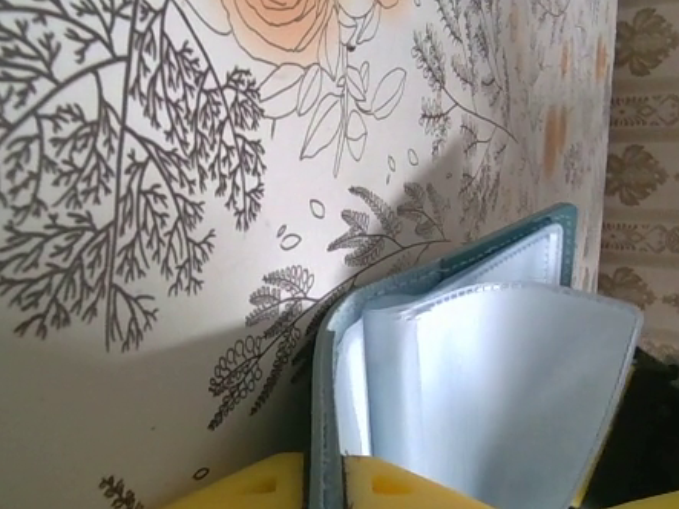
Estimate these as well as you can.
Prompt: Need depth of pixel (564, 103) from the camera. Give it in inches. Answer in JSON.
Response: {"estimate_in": 14.0}

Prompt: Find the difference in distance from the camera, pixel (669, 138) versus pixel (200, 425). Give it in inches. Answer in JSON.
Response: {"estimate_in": 22.1}

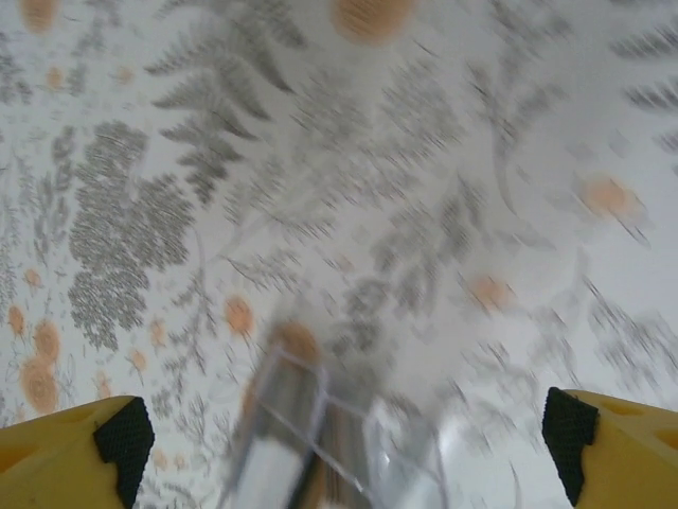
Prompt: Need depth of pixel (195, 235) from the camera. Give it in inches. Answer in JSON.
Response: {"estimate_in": 9.5}

